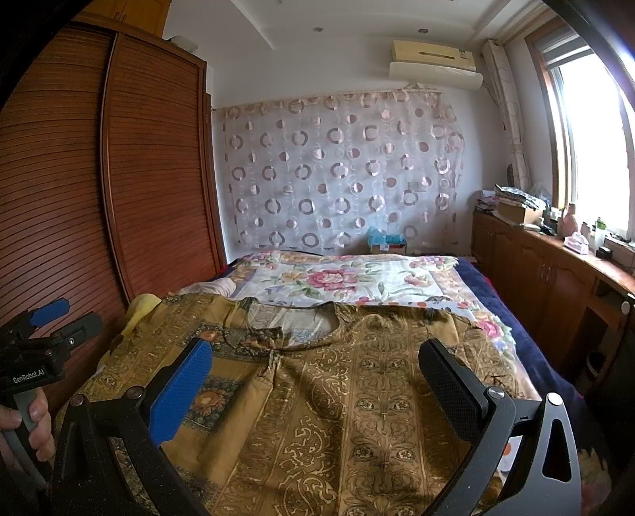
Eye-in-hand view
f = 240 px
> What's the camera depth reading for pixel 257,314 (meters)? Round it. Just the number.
0.5
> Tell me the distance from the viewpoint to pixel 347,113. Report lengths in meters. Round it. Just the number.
1.8
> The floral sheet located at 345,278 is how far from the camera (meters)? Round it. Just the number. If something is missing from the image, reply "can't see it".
1.3
